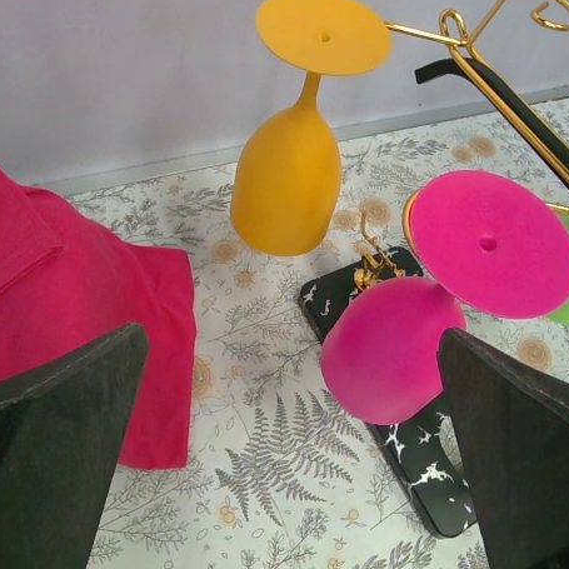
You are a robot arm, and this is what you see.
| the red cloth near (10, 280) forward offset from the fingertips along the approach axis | 5.2 in |
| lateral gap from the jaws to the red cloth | 7.7 in to the left |
